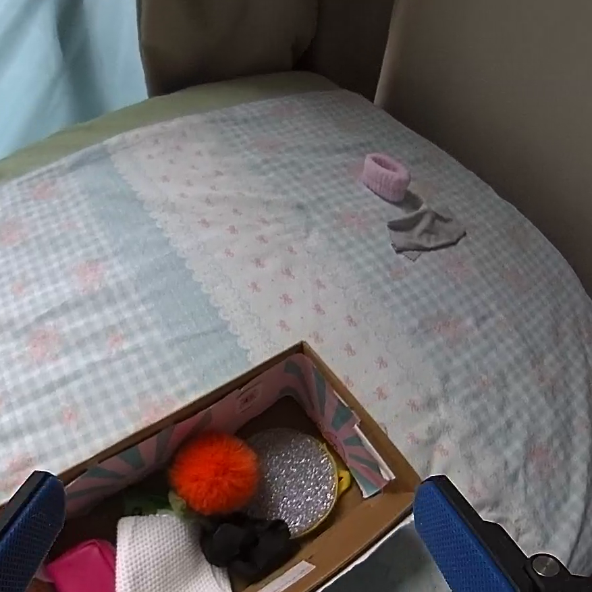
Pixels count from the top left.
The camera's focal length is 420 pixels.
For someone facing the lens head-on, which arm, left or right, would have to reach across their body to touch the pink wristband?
Right
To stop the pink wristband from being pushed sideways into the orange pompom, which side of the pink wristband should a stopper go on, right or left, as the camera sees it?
Left
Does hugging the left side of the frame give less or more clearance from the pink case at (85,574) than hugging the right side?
Less
